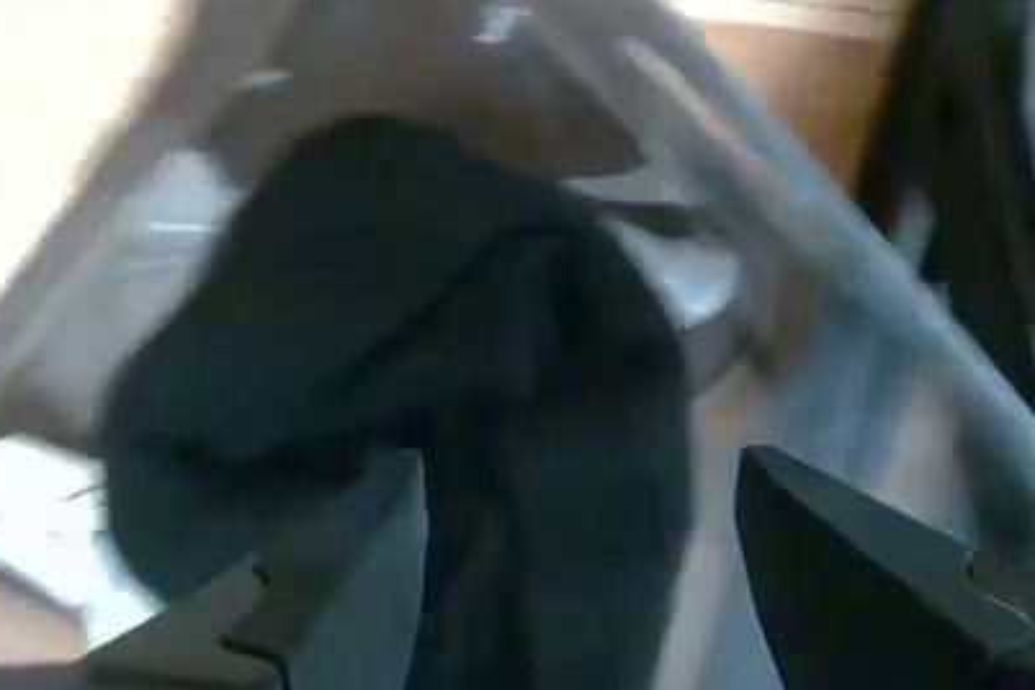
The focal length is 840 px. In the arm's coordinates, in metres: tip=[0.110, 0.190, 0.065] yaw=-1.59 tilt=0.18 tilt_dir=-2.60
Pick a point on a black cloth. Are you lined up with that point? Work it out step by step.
Black cloth: pixel (423, 387)
Spot straight below the gripper: (555, 326)
Gap right in the picture ~ -0.024 m
Gap up in the picture ~ -0.007 m
Picture right, in the arm's axes = (cos(yaw), sin(yaw)) = (cos(-1.59), sin(-1.59)) = (-0.019, -1.000)
Picture up, in the arm's axes = (-sin(yaw), cos(yaw)) = (1.000, -0.019)
Move = gap right * picture right + gap up * picture up = -0.024 * (-0.019, -1.000) + (-0.007) * (1.000, -0.019) = (-0.007, 0.024) m
Goal = tip + move = (0.110, 0.190) + (-0.007, 0.024) = (0.103, 0.214) m
Length of the move = sqrt((-0.007)**2 + 0.024**2) = 0.025 m
Lined up (within 0.02 m)? 0.025 >= 0.02, so no
